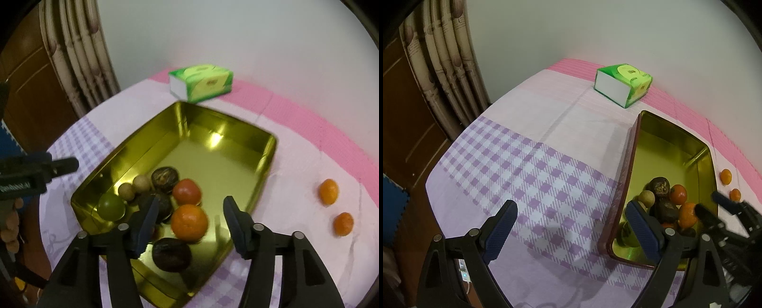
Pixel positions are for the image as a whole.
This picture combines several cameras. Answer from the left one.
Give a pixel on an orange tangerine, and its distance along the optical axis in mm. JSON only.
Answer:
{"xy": [189, 221], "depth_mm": 132}

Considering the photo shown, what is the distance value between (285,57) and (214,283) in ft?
1.547

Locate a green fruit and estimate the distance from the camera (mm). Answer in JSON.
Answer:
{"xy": [111, 207], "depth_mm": 147}

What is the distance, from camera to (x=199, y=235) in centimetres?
13.0

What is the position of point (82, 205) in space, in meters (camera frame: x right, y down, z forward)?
(-0.143, 0.059, 0.148)

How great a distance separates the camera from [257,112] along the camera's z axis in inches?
11.21

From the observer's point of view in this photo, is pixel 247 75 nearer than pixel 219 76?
No

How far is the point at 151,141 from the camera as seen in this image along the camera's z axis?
0.230m

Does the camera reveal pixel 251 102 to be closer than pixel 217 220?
No

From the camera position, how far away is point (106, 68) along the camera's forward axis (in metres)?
0.784

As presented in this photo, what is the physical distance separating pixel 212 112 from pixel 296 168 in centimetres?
16.6

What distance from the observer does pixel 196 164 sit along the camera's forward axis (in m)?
0.211

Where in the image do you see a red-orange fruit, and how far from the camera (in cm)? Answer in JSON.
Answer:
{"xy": [186, 192], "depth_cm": 15.8}

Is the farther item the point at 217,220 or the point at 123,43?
the point at 123,43

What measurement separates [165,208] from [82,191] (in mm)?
111

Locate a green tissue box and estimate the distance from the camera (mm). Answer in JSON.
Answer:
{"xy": [201, 82], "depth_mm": 282}

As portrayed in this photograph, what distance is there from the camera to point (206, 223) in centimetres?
13.5

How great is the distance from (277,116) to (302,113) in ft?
0.314

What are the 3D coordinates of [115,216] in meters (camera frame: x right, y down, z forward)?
(-0.090, 0.067, 0.150)

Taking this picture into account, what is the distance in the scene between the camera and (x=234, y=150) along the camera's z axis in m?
0.221

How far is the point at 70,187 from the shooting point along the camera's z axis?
0.198 meters

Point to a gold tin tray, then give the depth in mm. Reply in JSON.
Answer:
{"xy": [267, 151], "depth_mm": 192}
